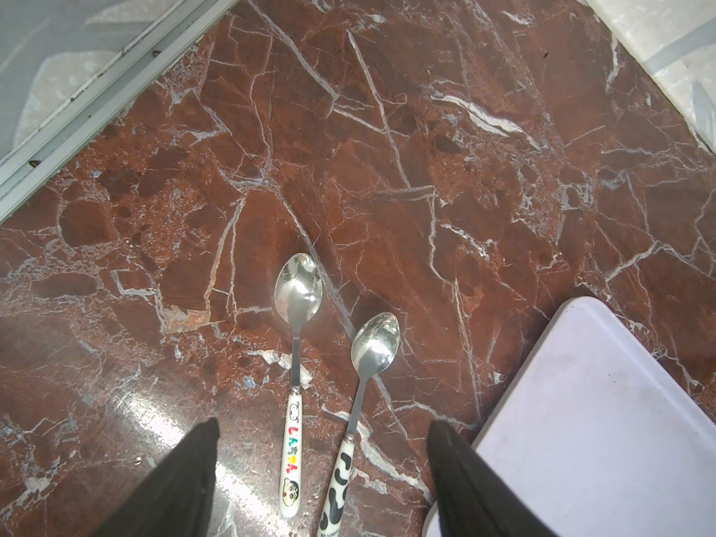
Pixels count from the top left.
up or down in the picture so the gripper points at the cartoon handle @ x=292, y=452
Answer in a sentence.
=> For the fingers to point right at the cartoon handle @ x=292, y=452, the wrist-cam view says move down.
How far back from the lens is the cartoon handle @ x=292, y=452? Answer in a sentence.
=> The cartoon handle @ x=292, y=452 appears at a camera distance of 22.2 centimeters.
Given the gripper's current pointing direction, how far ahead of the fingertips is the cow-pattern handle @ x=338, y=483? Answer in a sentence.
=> The approach depth from the fingertips to the cow-pattern handle @ x=338, y=483 is about 7.1 centimeters.
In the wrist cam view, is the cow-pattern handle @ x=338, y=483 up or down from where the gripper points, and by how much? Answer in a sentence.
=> The gripper's vertical error to the cow-pattern handle @ x=338, y=483, expressed in its own frame, is 15.1 centimeters down.
